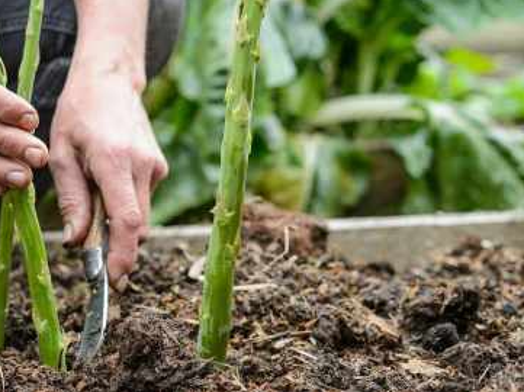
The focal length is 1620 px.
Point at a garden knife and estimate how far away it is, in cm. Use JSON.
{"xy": [95, 283], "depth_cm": 117.2}
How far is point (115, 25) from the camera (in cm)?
133.7
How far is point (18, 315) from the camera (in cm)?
129.8
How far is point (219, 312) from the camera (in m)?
1.118
